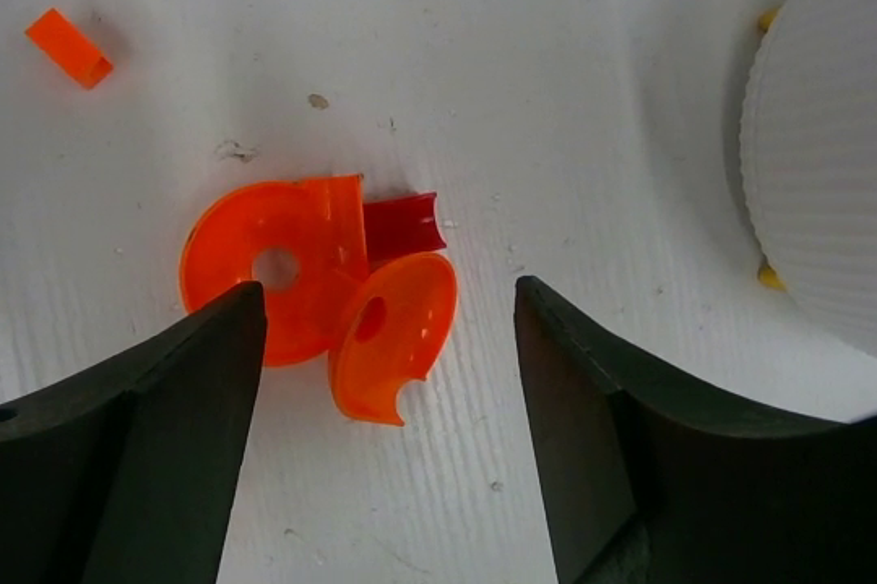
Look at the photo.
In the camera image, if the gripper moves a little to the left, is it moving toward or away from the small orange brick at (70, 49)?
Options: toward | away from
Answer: toward
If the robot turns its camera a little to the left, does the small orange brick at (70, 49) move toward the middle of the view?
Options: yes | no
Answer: yes
